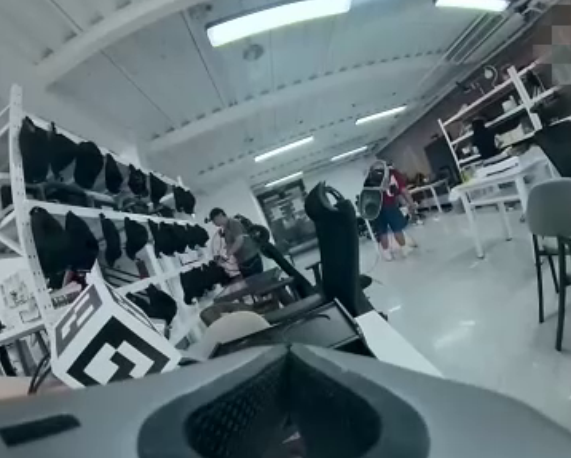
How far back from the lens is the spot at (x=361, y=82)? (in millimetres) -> 3430 mm.
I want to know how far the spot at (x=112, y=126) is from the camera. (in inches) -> 88.8 in.
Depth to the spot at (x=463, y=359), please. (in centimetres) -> 105.7 cm.
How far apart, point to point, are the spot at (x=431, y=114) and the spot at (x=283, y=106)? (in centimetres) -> 312.2 cm.
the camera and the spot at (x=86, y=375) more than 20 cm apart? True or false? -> False.
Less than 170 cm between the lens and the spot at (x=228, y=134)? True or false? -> False.
